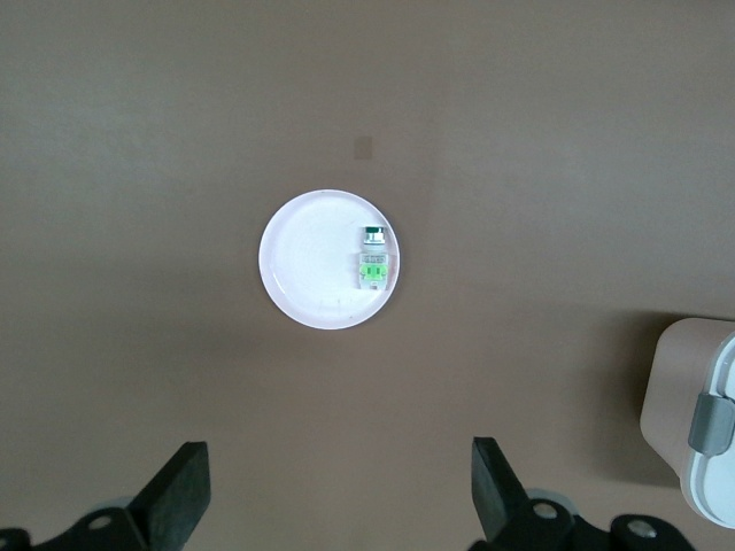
Question: Which object has the greater depth, the surface at (x=536, y=515) or the surface at (x=549, y=212)?
Answer: The surface at (x=549, y=212).

Question: Any plate in view? Reply YES or NO.
Answer: YES.

